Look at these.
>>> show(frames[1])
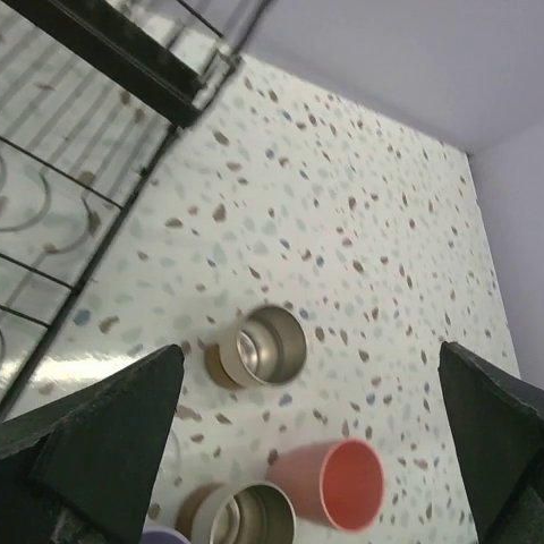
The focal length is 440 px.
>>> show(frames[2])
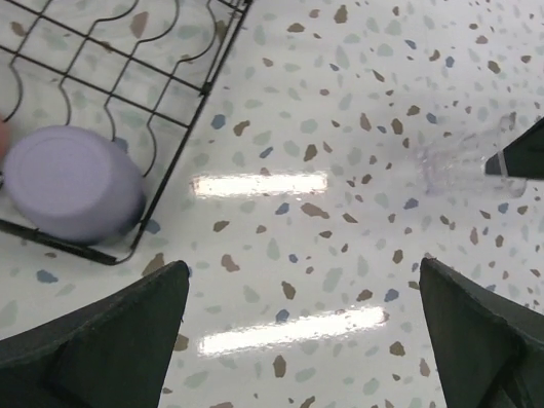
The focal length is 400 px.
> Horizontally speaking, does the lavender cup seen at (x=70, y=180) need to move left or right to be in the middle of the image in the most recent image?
right
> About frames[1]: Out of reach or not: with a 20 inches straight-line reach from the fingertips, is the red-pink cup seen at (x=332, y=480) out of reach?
no
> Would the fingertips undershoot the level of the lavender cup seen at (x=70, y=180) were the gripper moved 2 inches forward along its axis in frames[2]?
yes
